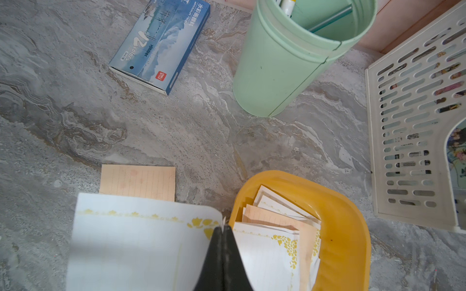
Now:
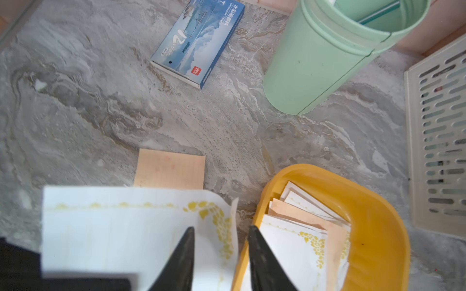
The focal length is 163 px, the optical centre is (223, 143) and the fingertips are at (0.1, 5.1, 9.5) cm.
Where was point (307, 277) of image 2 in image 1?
[282, 278]
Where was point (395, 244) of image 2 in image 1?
[358, 239]
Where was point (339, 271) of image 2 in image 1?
[311, 268]
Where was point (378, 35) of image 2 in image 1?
[329, 43]
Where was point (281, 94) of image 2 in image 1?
[249, 98]
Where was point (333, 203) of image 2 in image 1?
[304, 202]
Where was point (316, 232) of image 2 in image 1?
[289, 234]
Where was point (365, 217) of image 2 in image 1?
[333, 214]
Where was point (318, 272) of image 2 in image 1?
[292, 273]
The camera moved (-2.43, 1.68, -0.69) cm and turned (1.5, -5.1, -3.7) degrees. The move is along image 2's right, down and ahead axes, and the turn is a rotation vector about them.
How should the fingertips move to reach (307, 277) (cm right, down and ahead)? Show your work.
In image 1: (282, 278)
Lens distortion: small
Without the rotation = (282, 278) rotated by (-1.5, 5.1, 3.7) degrees = (291, 295)
Parallax in y = 295 - 277 = 18 px
Pixels from centre = 295 - 143 = 152 px
Depth = (focal length * move down - pixels from centre * move ahead) / parallax = (163 * 1.68 - 152 * (-0.69)) / 18 = (273.84 - (-104.88)) / 18 = 378.72 / 18 = 21.0 cm
Right of the camera ~ 10.9 cm
Down from the camera ~ 16.2 cm
Offset = (right, down, depth) - fingertips = (10.9, 16.2, 21.0) - (0.1, 5.1, 9.5) = (10.8, 11.1, 11.5) cm
Between the fingers? no
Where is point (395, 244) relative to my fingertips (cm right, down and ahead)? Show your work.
In image 1: (358, 239)
Lens distortion: small
Without the rotation = (358, 239) rotated by (-1.5, 5.1, 3.7) degrees = (380, 263)
Parallax in y = 263 - 244 = 19 px
Pixels from centre = 263 - 143 = 120 px
Depth = (focal length * move down - pixels from centre * move ahead) / parallax = (163 * 1.68 - 120 * (-0.69)) / 19 = (273.84 - (-82.8)) / 19 = 356.64 / 19 = 18.8 cm
Right of the camera ~ 19.9 cm
Down from the camera ~ 10.9 cm
Offset = (right, down, depth) - fingertips = (19.9, 10.9, 18.8) - (0.1, 5.1, 9.5) = (19.8, 5.8, 9.3) cm
Between the fingers? no
